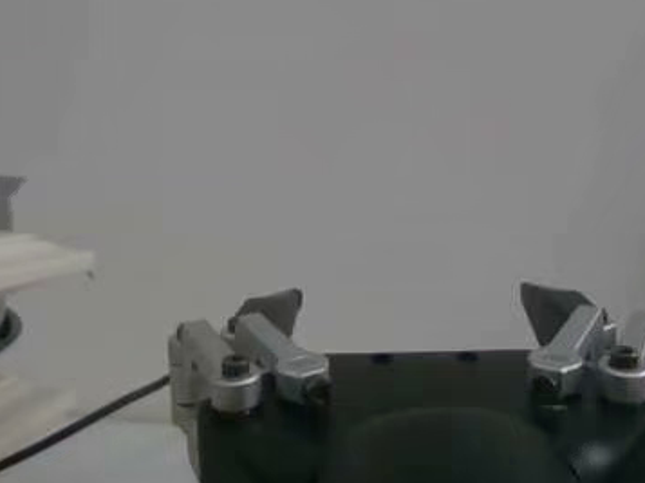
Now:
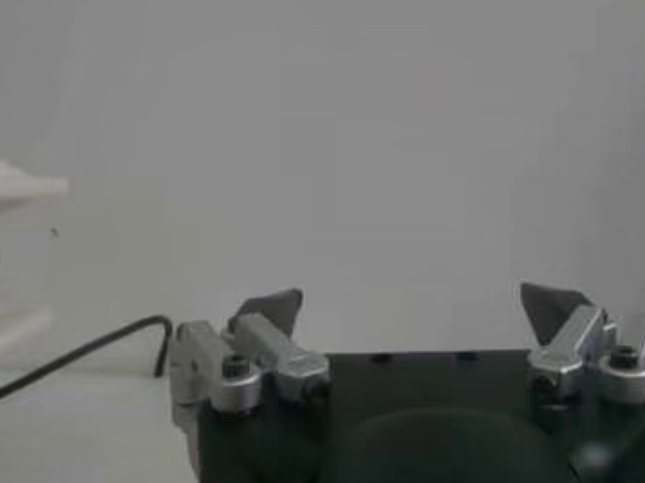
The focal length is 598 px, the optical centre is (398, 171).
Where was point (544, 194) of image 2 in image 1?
[595, 242]
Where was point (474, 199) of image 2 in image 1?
[520, 247]
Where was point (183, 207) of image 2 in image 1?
[219, 251]
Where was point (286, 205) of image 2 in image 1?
[324, 250]
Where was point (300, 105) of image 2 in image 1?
[340, 147]
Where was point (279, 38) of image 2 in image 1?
[319, 79]
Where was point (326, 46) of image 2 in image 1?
[367, 86]
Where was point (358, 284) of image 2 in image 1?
[398, 335]
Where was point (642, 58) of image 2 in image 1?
out of view
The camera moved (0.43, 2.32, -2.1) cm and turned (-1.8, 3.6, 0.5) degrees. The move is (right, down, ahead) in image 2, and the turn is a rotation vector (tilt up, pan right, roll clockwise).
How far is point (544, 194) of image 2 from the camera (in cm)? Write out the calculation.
Match in image 1: (595, 242)
Lens distortion: small
With the camera's turn undone = (595, 242) rotated by (1.8, -3.6, -0.5) degrees = (554, 220)
Disparity in y = 220 - 194 = 26 px
Pixels from centre = 220 - 171 = 49 px
Depth = (focal length * move down - pixels from centre * move ahead) / disparity = (598 * 2.32 - 49 * (-2.1)) / 26 = (1387.36 - (-102.9)) / 26 = 1490.26 / 26 = 57.3 cm
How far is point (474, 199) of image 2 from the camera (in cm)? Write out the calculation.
Match in image 1: (520, 247)
Lens distortion: small
With the camera's turn undone = (520, 247) rotated by (1.8, -3.6, -0.5) degrees = (482, 226)
Disparity in y = 226 - 199 = 27 px
Pixels from centre = 226 - 171 = 55 px
Depth = (focal length * move down - pixels from centre * move ahead) / disparity = (598 * 2.32 - 55 * (-2.1)) / 27 = (1387.36 - (-115.5)) / 27 = 1502.86 / 27 = 55.7 cm
